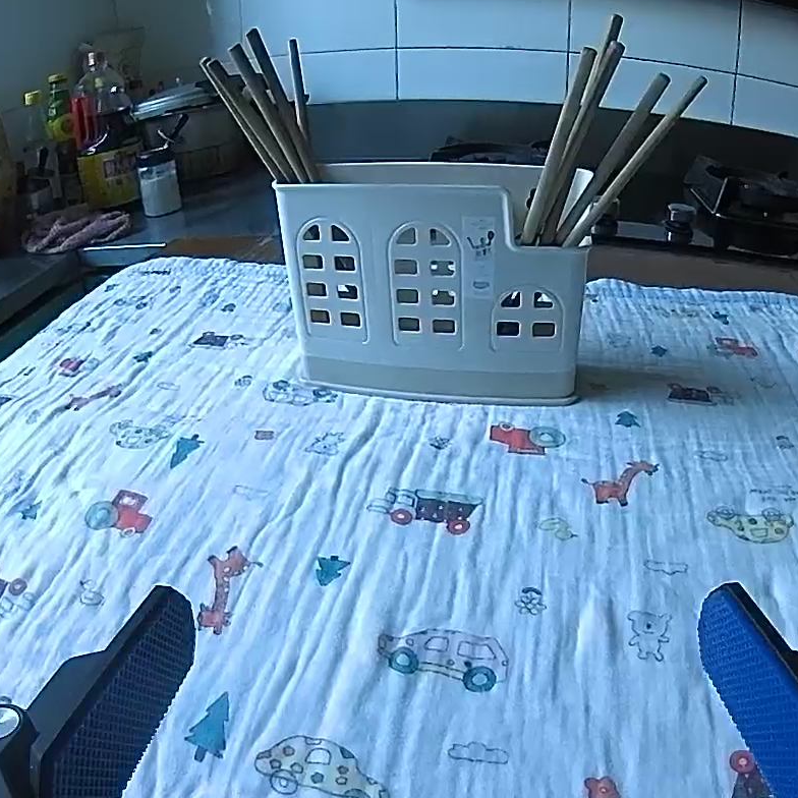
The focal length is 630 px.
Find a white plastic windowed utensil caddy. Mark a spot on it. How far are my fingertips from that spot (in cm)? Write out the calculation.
Where the fingertips would meet: pixel (446, 589), depth ≈ 12.9 cm
White plastic windowed utensil caddy: pixel (418, 294), depth ≈ 37.7 cm
Ahead = object depth - fingertip depth = 37.7 - 12.9 = 24.8 cm
Right of the fingertips ≈ -1.5 cm
Down from the fingertips ≈ -11.0 cm
Distance = √(ahead² + right² + down²) = √(24.8² + (-1.5)² + (-11.0)²) = 27.2 cm
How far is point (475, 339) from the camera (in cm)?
38.9
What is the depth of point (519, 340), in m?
0.386
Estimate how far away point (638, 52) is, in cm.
99.2
